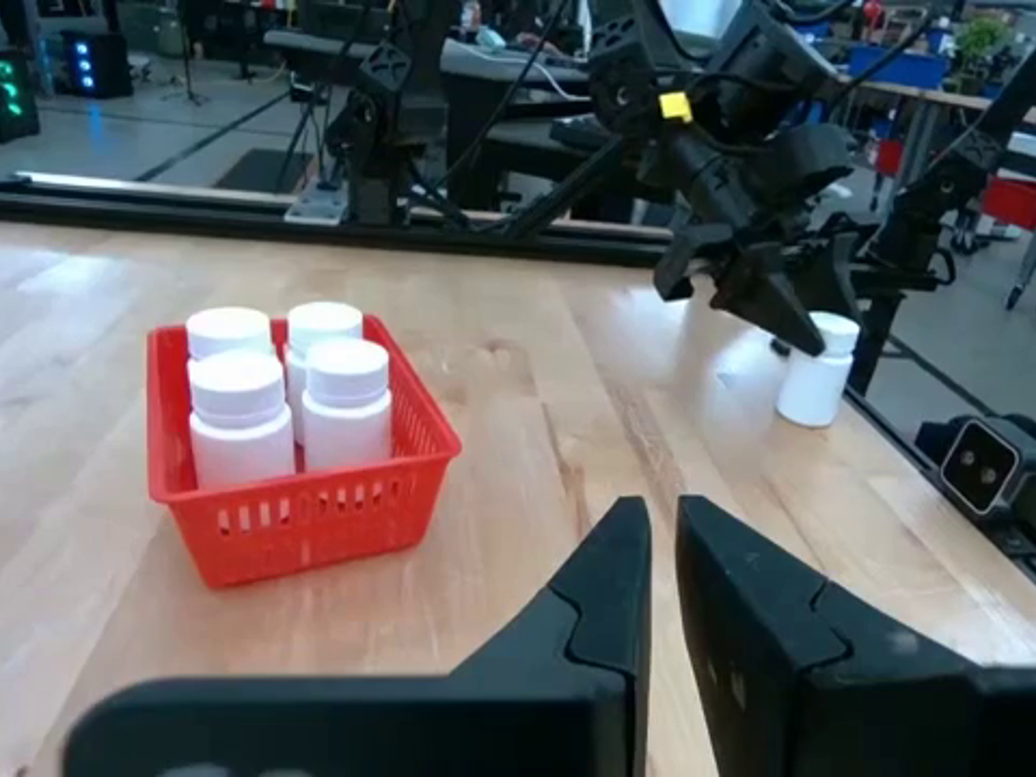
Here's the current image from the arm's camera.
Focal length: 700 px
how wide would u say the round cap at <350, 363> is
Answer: 32 millimeters.
